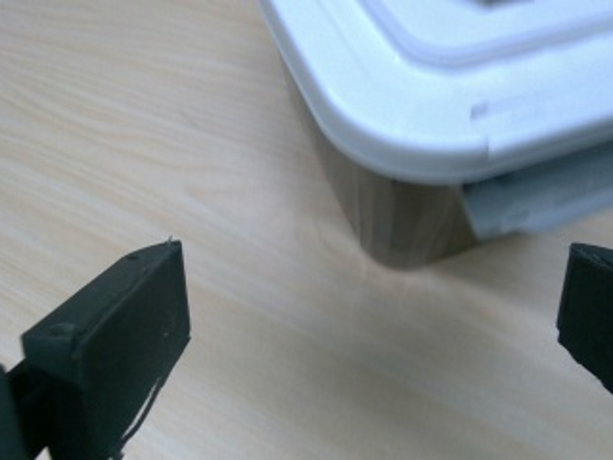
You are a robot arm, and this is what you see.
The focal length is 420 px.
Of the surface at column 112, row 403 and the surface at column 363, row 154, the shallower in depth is the surface at column 112, row 403.
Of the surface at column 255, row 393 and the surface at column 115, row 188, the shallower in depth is the surface at column 255, row 393.
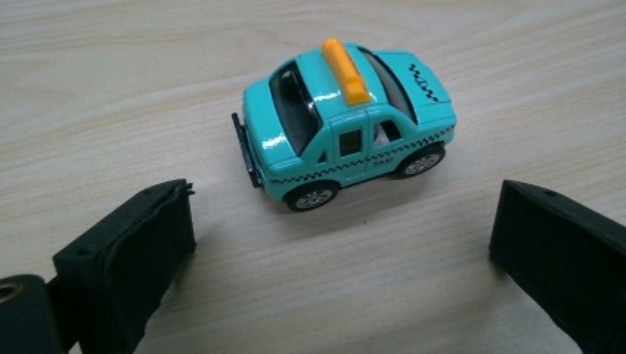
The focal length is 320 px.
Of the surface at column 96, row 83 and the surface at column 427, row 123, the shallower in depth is the surface at column 427, row 123.
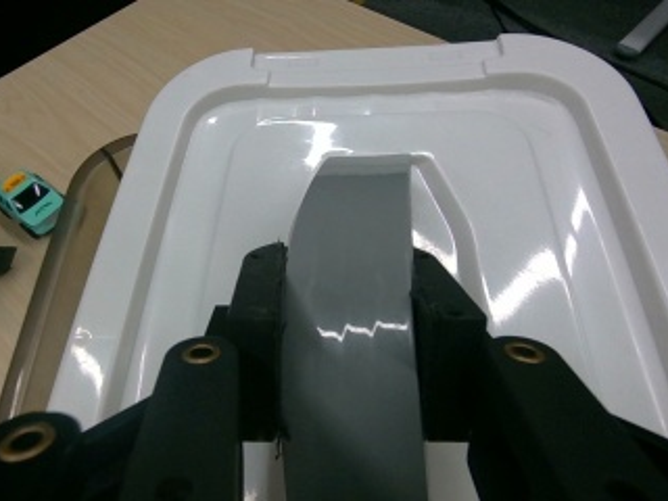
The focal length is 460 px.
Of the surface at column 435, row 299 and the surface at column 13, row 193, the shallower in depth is the surface at column 435, row 299.
